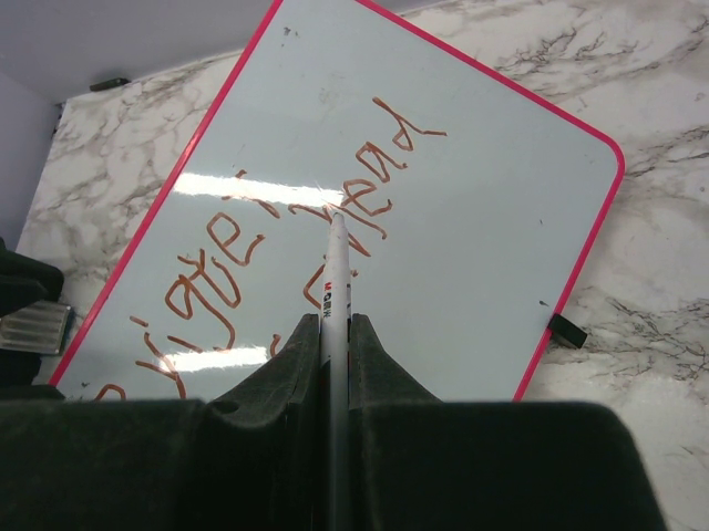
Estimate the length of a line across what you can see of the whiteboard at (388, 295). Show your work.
Physical size ~ 29.8 cm
Edge pixels: (173, 171), (529, 377)
Size in pixels = sqrt((529 - 173)**2 + (377 - 171)**2) = 411 px
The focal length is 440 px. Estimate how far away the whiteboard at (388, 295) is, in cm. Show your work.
Depth = focal length * physical size / size in pixels = 440 * 29.8 / 411 = 31.9 cm
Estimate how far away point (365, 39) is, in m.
0.326
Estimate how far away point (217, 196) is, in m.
0.308
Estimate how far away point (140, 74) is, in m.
0.685
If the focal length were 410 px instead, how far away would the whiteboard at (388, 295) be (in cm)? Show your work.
Depth = focal length * physical size / size in pixels = 410 * 29.8 / 411 = 29.7 cm
